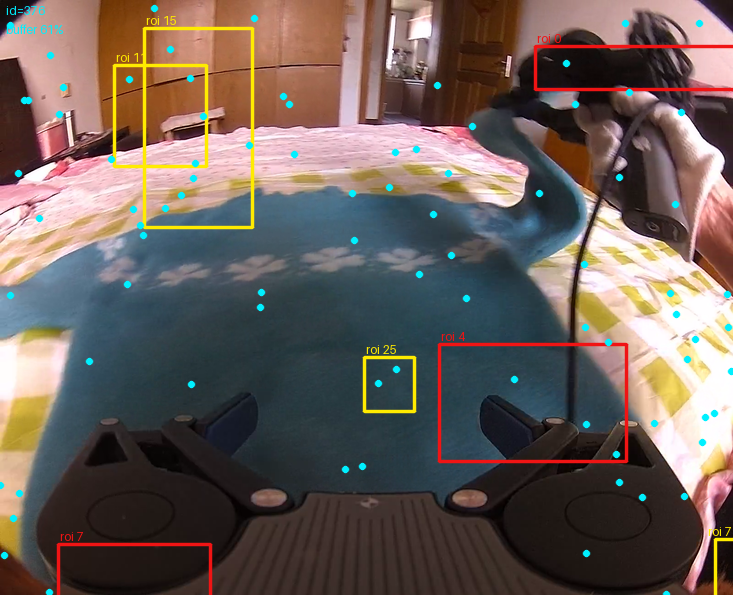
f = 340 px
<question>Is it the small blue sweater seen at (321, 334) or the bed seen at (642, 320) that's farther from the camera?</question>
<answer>bed</answer>
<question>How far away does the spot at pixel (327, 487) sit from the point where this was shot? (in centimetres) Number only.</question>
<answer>15.9</answer>
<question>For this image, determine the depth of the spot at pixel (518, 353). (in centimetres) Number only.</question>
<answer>24.4</answer>
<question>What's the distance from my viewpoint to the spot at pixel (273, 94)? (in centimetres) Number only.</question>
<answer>179.1</answer>
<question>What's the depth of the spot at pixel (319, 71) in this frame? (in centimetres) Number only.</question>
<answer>177.4</answer>
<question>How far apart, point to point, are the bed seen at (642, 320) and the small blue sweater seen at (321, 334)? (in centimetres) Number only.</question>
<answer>35.8</answer>
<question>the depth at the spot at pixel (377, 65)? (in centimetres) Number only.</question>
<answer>316.4</answer>
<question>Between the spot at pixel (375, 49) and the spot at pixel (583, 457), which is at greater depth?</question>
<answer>spot at pixel (375, 49)</answer>
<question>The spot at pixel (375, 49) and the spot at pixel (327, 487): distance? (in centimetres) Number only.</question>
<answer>423.8</answer>
